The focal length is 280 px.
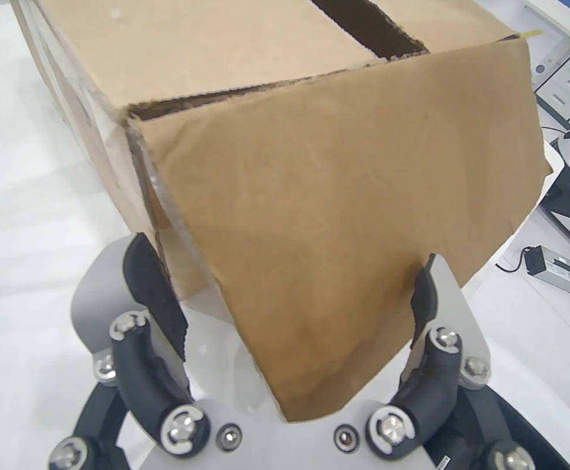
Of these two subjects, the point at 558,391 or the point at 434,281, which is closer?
the point at 434,281

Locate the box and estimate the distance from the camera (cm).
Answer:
(200, 22), 9.6 cm

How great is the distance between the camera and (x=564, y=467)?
1.396 feet

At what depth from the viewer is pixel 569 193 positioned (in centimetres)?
129.2

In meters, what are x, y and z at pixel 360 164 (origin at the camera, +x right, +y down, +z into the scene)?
(0.029, -0.027, 0.106)

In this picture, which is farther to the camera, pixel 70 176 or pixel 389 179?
pixel 70 176

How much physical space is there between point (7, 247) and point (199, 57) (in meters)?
0.21

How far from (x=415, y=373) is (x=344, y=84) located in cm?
9.7

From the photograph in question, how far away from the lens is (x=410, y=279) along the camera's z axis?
12.7 cm

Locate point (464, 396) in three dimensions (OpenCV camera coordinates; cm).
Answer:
(5.1, 4.6, 7.4)

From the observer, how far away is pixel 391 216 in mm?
117

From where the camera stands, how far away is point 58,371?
0.544 feet

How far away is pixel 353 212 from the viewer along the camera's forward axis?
0.10 meters

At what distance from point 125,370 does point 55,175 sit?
0.23m

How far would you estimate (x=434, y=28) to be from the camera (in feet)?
0.58

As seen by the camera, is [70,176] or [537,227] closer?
[70,176]

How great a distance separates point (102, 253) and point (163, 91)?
0.187 ft

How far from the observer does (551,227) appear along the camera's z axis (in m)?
1.39
